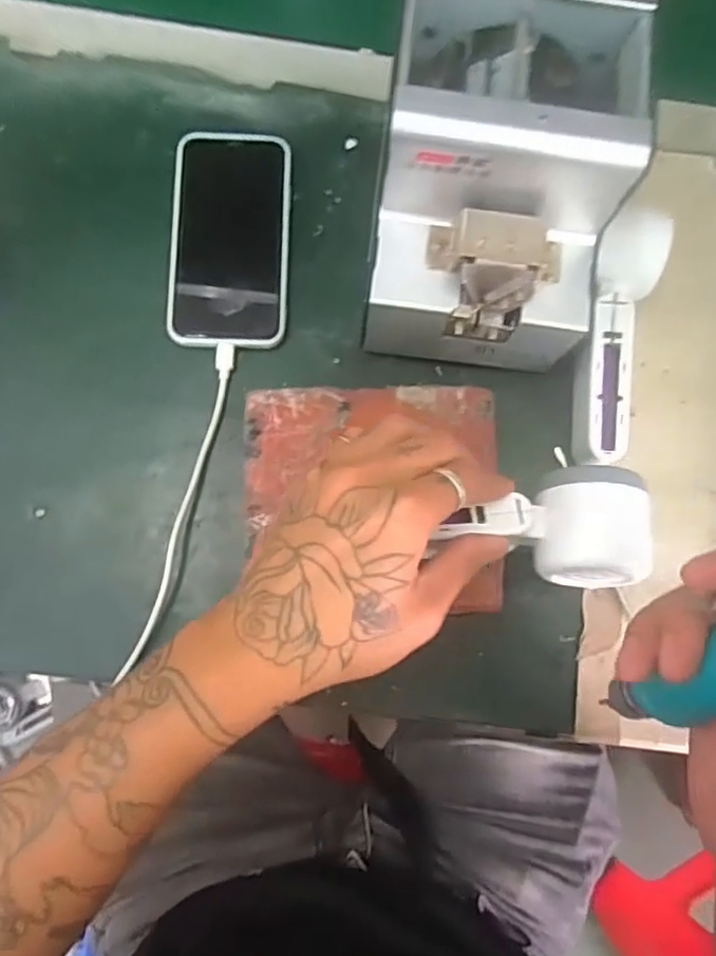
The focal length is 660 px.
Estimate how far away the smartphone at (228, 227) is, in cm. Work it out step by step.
Opposite edges: (239, 133), (230, 346)
Real size parallel to the image plane: about 13.9 cm
Size in pixels = sqrt((239 - 230)^2 + (346 - 133)^2) = 213 px
Distance = focal length * real size / size in pixels = 660 * 13.9 / 213 = 43.1 cm
